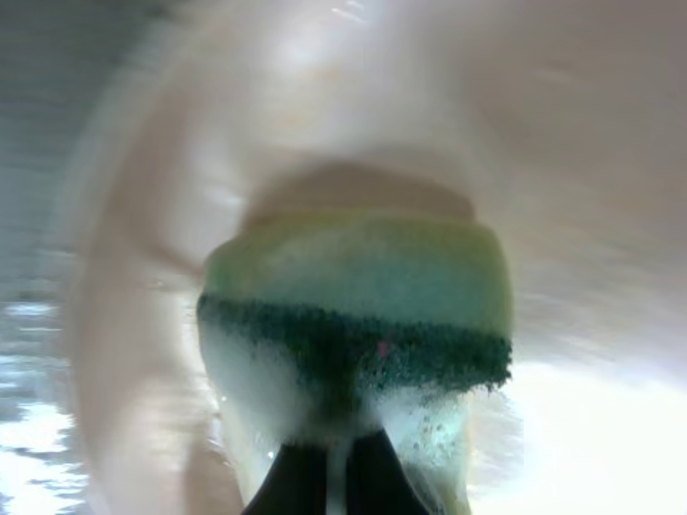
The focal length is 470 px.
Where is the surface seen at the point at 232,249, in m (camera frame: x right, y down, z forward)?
(-0.021, -0.002, 0.089)

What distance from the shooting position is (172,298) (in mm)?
93

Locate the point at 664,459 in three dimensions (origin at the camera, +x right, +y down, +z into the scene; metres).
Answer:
(0.081, 0.051, 0.116)

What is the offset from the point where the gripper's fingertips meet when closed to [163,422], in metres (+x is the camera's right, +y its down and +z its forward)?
(-0.039, 0.003, 0.008)

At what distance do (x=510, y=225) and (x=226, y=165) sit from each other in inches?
2.21

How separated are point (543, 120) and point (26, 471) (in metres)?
0.137

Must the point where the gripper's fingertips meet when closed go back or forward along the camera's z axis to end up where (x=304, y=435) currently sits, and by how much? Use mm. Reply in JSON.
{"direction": "back", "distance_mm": 19}

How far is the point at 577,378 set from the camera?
0.349 feet

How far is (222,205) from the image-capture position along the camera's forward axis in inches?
3.45

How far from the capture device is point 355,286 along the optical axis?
0.279ft

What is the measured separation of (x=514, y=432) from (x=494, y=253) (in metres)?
0.046

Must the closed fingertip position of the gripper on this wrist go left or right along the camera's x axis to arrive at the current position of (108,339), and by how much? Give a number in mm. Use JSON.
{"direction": "left", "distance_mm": 48}

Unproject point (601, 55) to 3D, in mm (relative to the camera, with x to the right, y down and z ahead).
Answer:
(47, -37, 84)

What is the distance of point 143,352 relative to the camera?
0.319 ft

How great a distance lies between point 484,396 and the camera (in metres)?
0.105

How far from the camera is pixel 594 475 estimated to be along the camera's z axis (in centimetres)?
11.7

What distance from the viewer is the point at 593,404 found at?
0.358ft

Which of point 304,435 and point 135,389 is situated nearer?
point 304,435

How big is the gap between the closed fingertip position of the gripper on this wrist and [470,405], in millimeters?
31

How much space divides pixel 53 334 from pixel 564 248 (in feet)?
0.355

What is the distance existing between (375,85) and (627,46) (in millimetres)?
46

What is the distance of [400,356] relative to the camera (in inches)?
3.35

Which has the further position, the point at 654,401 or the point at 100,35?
the point at 654,401

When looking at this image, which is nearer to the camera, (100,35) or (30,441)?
(100,35)

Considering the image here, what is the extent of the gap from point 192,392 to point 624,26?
0.110 meters
